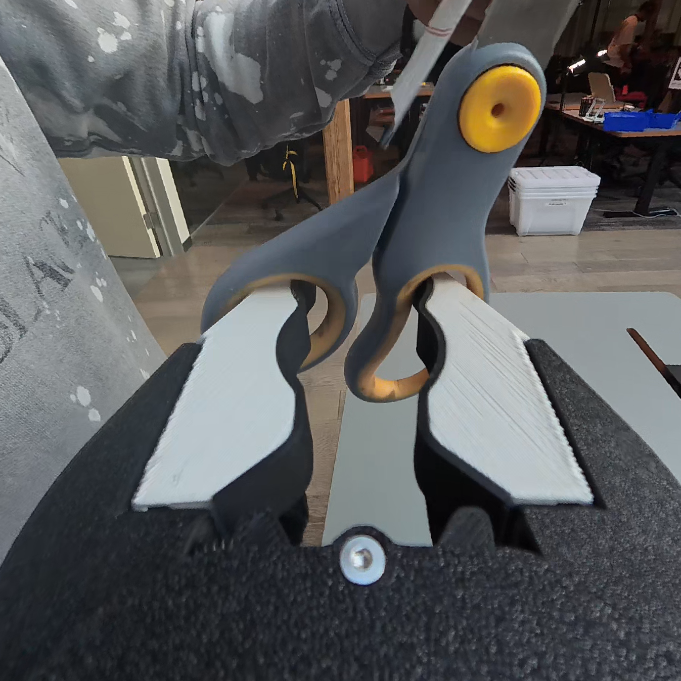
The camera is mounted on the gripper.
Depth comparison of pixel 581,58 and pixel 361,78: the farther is pixel 581,58.
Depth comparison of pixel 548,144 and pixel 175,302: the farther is pixel 548,144.
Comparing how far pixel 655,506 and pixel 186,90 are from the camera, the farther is pixel 186,90.
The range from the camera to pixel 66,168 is 2.75 m.
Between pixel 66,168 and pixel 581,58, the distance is 4.17 m.
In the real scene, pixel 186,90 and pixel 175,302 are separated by 2.43 m, point to point.
